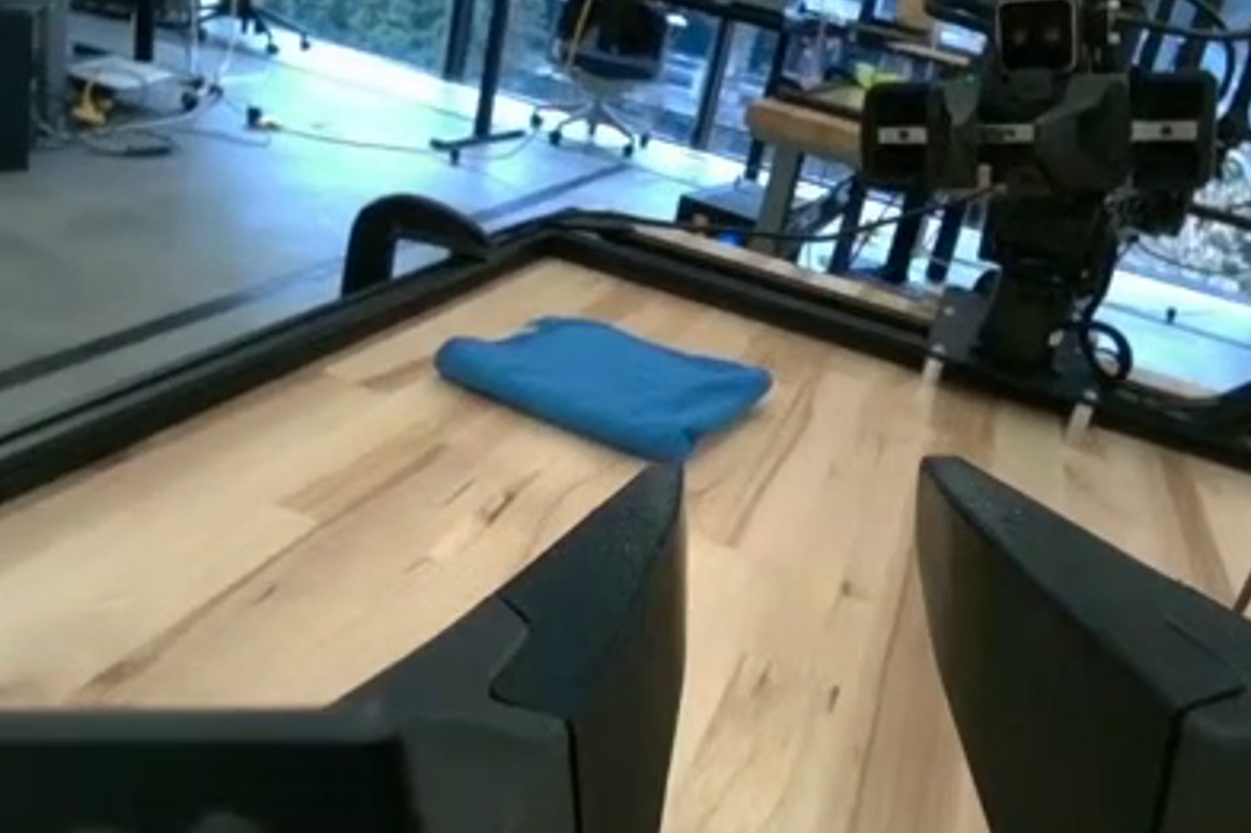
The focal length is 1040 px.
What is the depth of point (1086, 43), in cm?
57.0
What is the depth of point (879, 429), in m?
0.639
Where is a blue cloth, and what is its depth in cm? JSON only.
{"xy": [646, 397], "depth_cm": 56.9}
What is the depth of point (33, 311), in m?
2.330
